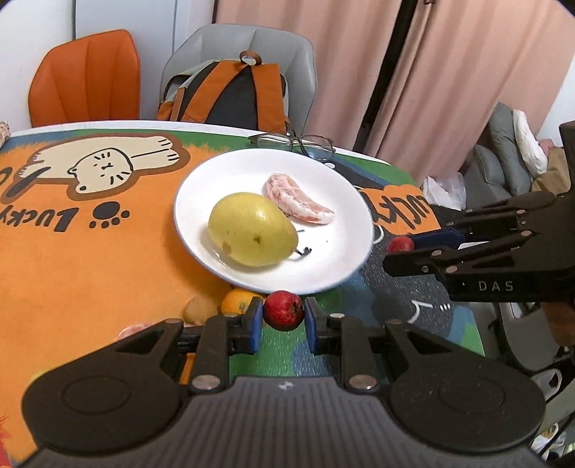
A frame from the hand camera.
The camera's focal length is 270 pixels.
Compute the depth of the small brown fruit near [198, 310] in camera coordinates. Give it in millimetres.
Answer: 198 millimetres
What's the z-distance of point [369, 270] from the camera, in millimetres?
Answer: 286 millimetres
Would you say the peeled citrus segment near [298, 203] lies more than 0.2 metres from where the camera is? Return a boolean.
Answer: true
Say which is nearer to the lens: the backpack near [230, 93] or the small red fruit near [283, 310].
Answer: the small red fruit
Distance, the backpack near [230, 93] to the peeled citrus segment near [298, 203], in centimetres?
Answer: 48.0 centimetres
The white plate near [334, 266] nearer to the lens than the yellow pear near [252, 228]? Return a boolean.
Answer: false
